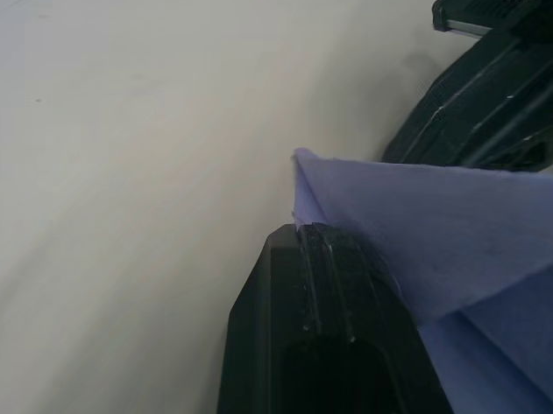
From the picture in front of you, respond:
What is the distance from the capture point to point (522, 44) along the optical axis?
9.1 cm

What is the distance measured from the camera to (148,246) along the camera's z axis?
10.3 centimetres

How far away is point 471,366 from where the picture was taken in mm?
79

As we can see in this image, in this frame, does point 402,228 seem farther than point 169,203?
No

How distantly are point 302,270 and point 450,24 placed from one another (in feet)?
0.380

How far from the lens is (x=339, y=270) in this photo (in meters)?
0.063

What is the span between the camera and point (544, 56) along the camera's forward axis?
86 millimetres

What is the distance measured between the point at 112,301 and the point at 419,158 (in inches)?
3.68

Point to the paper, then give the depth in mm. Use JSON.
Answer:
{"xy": [435, 249], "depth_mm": 68}

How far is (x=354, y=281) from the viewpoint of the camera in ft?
0.200

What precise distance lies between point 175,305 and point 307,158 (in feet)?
0.204

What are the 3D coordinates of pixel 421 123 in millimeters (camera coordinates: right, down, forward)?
(42, -24, 99)

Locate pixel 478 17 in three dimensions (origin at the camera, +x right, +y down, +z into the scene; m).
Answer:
(0.067, -0.063, 0.113)

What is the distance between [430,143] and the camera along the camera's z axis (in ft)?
0.312

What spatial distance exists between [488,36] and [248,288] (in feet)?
0.325

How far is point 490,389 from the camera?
0.076 m

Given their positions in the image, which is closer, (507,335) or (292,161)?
(507,335)
